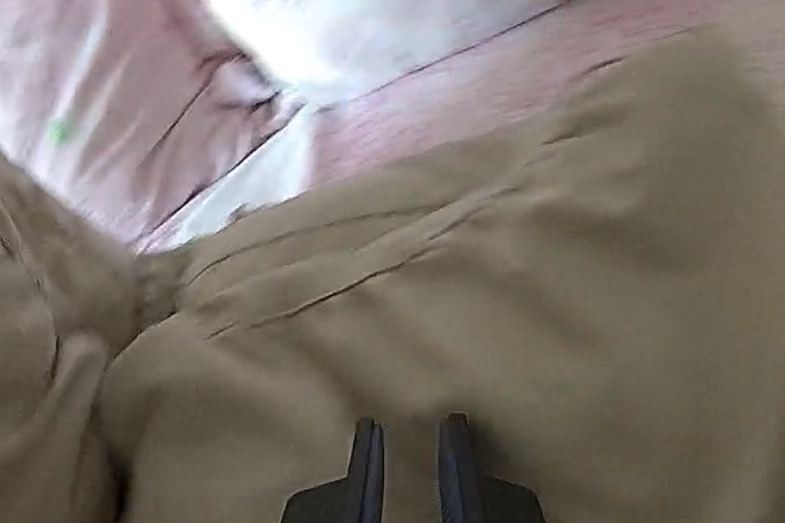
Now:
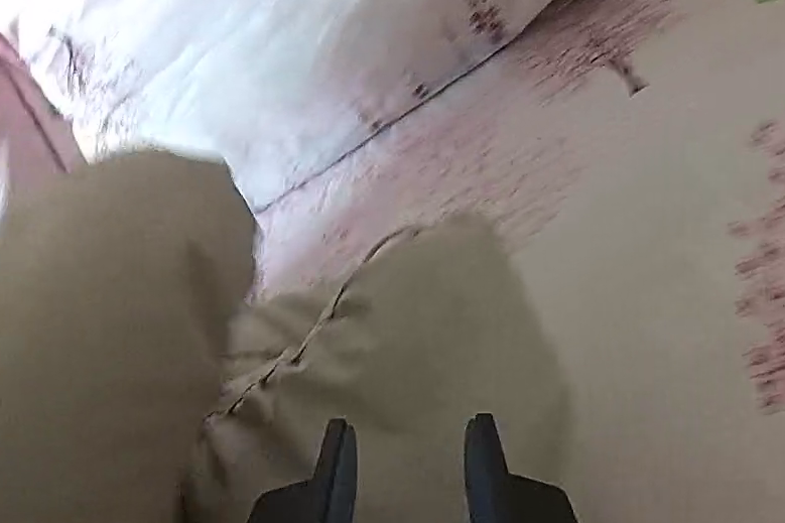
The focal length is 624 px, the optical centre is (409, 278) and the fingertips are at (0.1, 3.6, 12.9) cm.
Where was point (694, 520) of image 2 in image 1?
out of view
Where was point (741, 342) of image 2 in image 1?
out of view
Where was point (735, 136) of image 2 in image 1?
out of view
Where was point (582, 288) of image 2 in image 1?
out of view
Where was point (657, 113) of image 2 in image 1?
out of view
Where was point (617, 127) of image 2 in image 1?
out of view
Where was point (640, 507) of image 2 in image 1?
out of view
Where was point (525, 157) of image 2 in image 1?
[754, 49]
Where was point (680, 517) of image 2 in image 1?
out of view
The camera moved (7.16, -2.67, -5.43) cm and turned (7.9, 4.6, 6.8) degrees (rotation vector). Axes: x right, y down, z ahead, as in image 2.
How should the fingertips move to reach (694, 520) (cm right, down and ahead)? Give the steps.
In image 1: out of view, so can't triangulate
Depth ≈ 18.1 cm
Right of the camera ≈ 9.5 cm
Down from the camera ≈ 8.1 cm
Offset = (right, down, depth) - fingertips = (9.5, 8.1, 18.1) - (0.1, 3.6, 12.9) = (9.4, 4.5, 5.2) cm
If I closed now, would that point be between the fingertips? no
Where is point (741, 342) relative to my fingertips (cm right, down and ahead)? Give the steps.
In image 1: out of view, so can't triangulate
Depth ≈ 21.2 cm
Right of the camera ≈ 12.6 cm
Down from the camera ≈ 2.4 cm
Offset = (right, down, depth) - fingertips = (12.6, 2.4, 21.2) - (0.1, 3.6, 12.9) = (12.5, -1.2, 8.3) cm
If I closed now, would that point be between the fingertips? no
